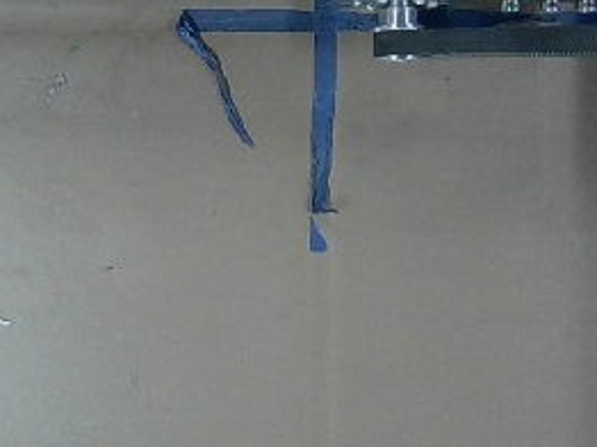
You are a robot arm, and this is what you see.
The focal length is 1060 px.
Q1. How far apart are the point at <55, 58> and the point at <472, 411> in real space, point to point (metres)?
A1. Approx. 0.241 metres.

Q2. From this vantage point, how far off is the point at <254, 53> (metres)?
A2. Approx. 0.464 metres.

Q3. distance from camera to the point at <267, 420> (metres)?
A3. Approx. 0.478 metres.

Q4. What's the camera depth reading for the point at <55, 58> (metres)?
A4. Approx. 0.456 metres.

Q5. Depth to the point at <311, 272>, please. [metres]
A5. Approx. 0.474 metres.

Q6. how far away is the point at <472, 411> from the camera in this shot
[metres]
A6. Approx. 0.486 metres.

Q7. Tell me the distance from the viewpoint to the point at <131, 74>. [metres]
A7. Approx. 0.460 metres.

